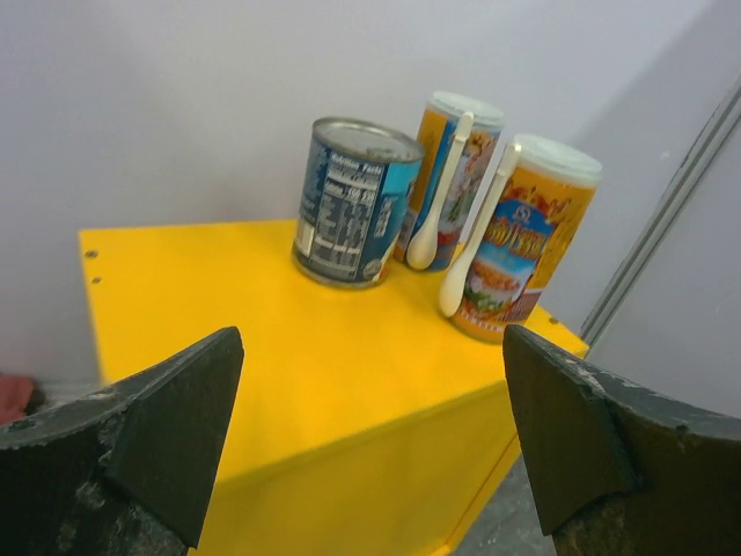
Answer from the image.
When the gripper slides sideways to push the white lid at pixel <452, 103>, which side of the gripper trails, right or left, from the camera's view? left
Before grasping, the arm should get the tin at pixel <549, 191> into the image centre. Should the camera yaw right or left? right
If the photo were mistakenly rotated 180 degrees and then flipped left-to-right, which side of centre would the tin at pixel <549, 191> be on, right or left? right
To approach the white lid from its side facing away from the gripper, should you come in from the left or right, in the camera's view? right
